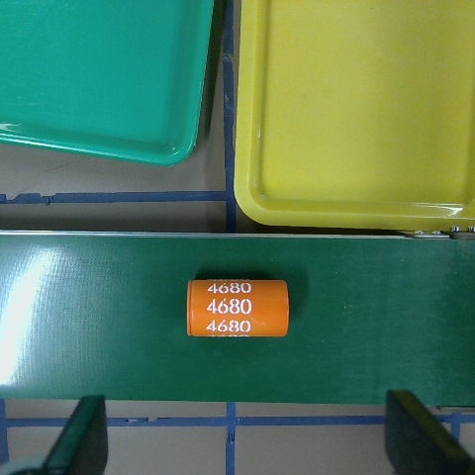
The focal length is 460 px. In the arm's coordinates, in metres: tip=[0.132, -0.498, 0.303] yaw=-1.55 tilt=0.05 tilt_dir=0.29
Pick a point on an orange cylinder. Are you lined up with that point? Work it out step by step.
Orange cylinder: pixel (228, 307)
Going straight down, the gripper lands at: (228, 293)
Offset right in the image ≈ 0.000 m
Offset up in the image ≈ -0.011 m
Image right, in the arm's axes = (cos(yaw), sin(yaw)) = (cos(-1.55), sin(-1.55)) = (0.021, -1.000)
Image up, in the arm's axes = (-sin(yaw), cos(yaw)) = (1.000, 0.021)
Move = offset right × image right + offset up × image up = 0.000 × (0.021, -1.000) + (-0.011) × (1.000, 0.021) = (-0.011, 0.000) m
New position = tip + move = (0.132, -0.498) + (-0.011, 0.000) = (0.121, -0.498) m
Distance to move = √((-0.011)² + 0.000²) = 0.011 m
Lined up (within 0.02 m)? 0.011 < 0.02, so yes
